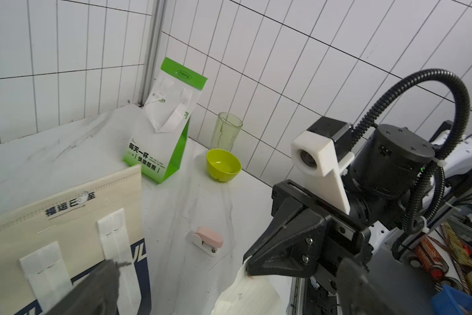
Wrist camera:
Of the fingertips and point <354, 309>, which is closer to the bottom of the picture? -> Point <354, 309>
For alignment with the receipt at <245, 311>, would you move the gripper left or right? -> Right
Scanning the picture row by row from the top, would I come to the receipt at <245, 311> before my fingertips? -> No
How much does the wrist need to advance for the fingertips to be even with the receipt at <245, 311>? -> 0.054 meters
